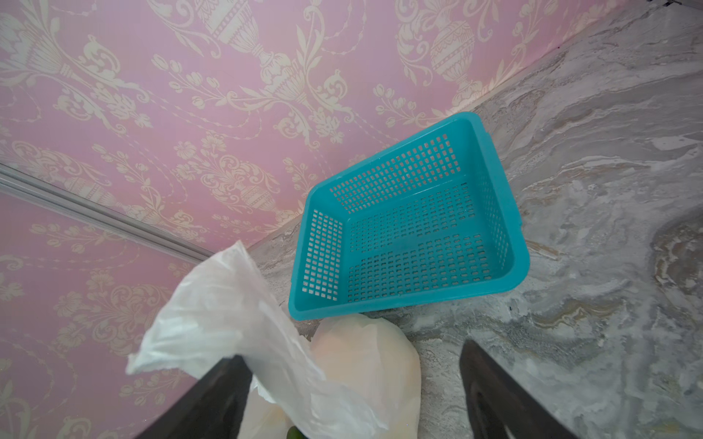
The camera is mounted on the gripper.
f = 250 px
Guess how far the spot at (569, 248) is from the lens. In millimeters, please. The spot at (569, 248) sits about 317 millimeters away.
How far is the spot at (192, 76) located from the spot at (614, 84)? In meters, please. roughly 0.713 meters
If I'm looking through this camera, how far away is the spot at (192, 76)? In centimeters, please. Approximately 46.1 centimeters.
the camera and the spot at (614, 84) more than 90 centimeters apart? No
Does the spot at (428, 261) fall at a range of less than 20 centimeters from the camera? No
